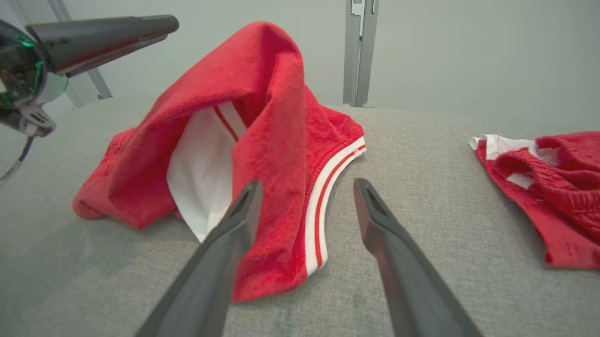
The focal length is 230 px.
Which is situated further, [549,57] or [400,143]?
[549,57]

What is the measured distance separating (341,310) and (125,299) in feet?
0.471

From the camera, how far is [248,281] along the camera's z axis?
0.144 metres

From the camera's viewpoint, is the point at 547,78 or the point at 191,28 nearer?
the point at 547,78

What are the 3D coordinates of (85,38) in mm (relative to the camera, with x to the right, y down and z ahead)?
(-131, -79, 134)

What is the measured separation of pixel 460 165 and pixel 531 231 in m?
0.080

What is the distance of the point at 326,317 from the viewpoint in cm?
13.8

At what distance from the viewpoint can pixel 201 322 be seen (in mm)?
54

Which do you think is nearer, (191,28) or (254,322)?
(254,322)

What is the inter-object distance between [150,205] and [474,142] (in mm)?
319

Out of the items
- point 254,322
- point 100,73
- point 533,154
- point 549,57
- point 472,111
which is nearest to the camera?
point 254,322

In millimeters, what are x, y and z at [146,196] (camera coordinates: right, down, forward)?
(-120, 23, 178)

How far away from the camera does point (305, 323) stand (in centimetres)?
13.7

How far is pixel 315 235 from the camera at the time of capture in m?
0.164

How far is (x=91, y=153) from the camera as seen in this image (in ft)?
0.951

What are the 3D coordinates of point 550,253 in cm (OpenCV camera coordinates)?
(16.1, 5.5, 13.9)

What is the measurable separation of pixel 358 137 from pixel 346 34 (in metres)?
0.390

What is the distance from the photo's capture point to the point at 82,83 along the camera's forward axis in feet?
2.436

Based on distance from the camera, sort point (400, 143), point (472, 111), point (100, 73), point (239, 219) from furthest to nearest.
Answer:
point (100, 73), point (472, 111), point (400, 143), point (239, 219)

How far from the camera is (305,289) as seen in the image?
0.151 m

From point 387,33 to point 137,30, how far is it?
20.00 inches

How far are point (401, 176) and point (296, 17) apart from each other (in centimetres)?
48.5

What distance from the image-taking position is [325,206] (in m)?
0.188
